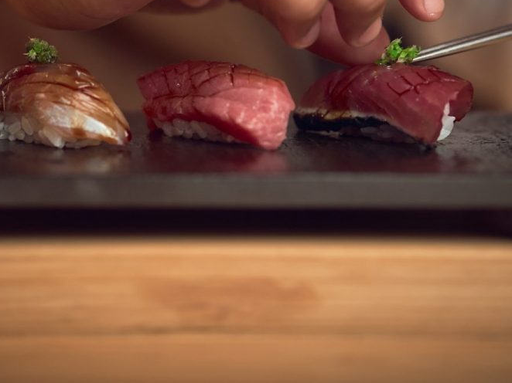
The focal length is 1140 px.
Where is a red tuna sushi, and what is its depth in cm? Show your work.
Location: (386, 103)
Endpoints: (296, 110), (471, 100)
Size in pixels = √((471 - 296)² + (110 - 100)²) = 175 px
True size ≈ 6.0 cm
Depth = focal length × true size / size in pixels = 1140 × 6.0 / 175 = 39.1 cm
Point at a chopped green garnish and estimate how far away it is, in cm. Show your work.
Location: (397, 53)
Endpoints: (375, 62), (421, 48)
Size in pixels = √((421 - 375)² + (62 - 48)²) = 48 px
True size ≈ 1.7 cm
Depth = focal length × true size / size in pixels = 1140 × 1.7 / 48 = 40.4 cm
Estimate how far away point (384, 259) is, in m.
0.30
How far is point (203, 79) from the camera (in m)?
0.39
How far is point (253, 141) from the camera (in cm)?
36.9
